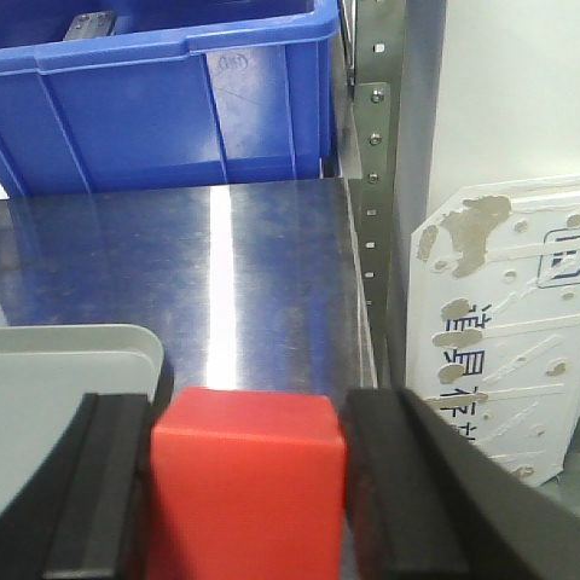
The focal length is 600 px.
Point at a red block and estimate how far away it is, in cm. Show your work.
Location: (248, 464)
Edges: (152, 483), (342, 490)
Apparent size = sqrt((342 - 152)^2 + (490 - 483)^2) = 190 px
Actual size ≈ 3.2 cm
Distance from the camera = focal length * actual size / apparent size = 600 * 3.2 / 190 = 10.1 cm
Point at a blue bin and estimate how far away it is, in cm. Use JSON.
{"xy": [204, 91], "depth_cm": 48.8}
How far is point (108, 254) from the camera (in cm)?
48.9
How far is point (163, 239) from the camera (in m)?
0.493
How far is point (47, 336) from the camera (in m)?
0.400
